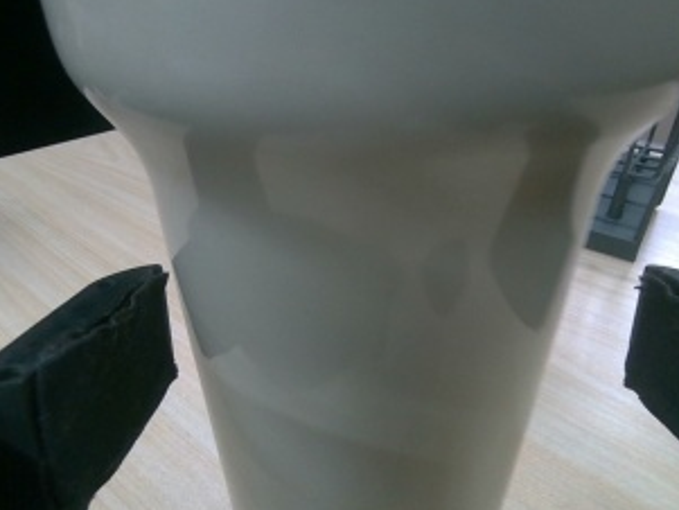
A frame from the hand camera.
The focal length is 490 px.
what is distance of the point at <89, 247> to the camera
Give it in millimetres. Tell me briefly.
It's 306 mm away.
Which one's further back, the point at <159, 484> or the spot at <635, 204>? Tell me briefly.
Farther: the spot at <635, 204>
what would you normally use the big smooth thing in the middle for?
it looks like a cup or tumbler, so it'd be for holding a drink.
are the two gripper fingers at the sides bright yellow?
no, they're black
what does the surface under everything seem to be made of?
light wood or wood-look laminate
